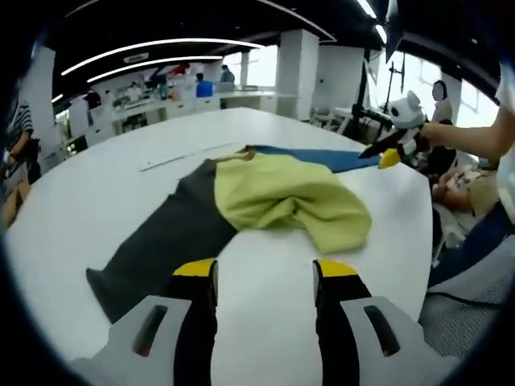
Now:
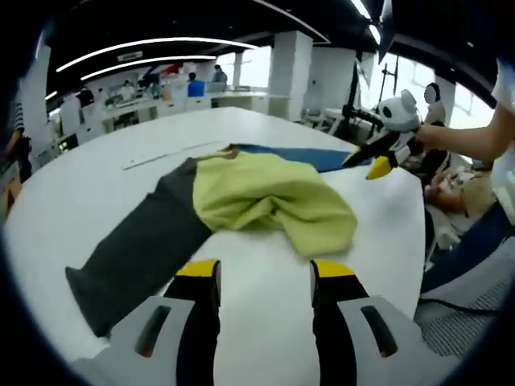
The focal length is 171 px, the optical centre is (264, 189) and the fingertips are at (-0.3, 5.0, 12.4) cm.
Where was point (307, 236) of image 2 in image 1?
[327, 234]
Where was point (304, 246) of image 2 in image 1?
[324, 243]
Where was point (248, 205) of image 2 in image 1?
[270, 205]
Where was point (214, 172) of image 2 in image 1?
[236, 174]
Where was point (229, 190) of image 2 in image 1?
[253, 192]
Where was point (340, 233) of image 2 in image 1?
[356, 232]
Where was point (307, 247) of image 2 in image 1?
[327, 244]
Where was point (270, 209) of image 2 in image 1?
[292, 209]
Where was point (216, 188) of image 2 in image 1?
[240, 189]
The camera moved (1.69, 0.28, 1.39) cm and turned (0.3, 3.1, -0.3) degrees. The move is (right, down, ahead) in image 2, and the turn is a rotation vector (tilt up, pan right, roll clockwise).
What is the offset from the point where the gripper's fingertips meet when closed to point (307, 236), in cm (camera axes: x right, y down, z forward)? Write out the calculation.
Same point in image 1: (327, 234)
Lens distortion: too large to triangulate
Estimated depth ≈ 19.0 cm
Right of the camera ≈ 5.1 cm
Down from the camera ≈ 5.5 cm
From the fingertips = (right, down, depth) - fingertips = (5.1, 5.5, 19.0) - (-0.3, 5.0, 12.4) = (5.4, 0.5, 6.6) cm
Would closing now pinch that exact spot? no
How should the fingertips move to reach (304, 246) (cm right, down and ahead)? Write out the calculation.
Same point in image 1: (324, 243)
Lens distortion: too large to triangulate
Estimated depth ≈ 18.4 cm
Right of the camera ≈ 4.6 cm
Down from the camera ≈ 6.5 cm
From the fingertips = (right, down, depth) - fingertips = (4.6, 6.5, 18.4) - (-0.3, 5.0, 12.4) = (4.9, 1.5, 6.0) cm
Would closing now pinch that exact spot? no
